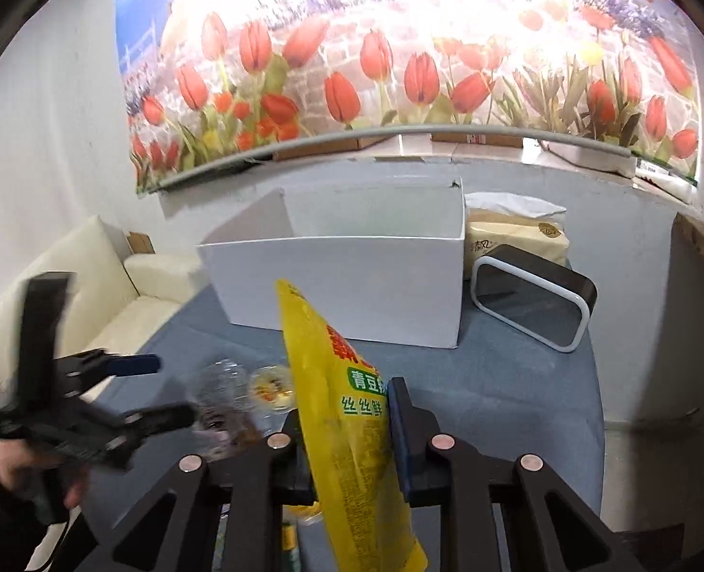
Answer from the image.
Input: Out of the tissue pack @ (516, 232) and the spot at (484, 434), which one is the farther away?
[A] the tissue pack @ (516, 232) [B] the spot at (484, 434)
Output: [A]
Input: Compute the depth of the spot at (181, 253) in camera coordinates.
[A] 95.9 cm [B] 171.1 cm
Output: [A]
Input: Need depth of the open white box @ (354, 285) from the camera.
[A] 13.0 cm [B] 112.0 cm [C] 26.6 cm [D] 54.6 cm
Output: [C]
Input: Which one is closer up, the yellow snack bag @ (344, 409) or the spot at (593, 313)?
[A] the spot at (593, 313) [B] the yellow snack bag @ (344, 409)
Output: [B]
Input: Is the spot at (263, 76) nearer than 85 cm to the camera or not?
[A] Yes [B] No
Output: [A]
Input: Guess how far the spot at (369, 159) is from the lens.
[A] 52.0 cm [B] 25.5 cm
Output: [A]
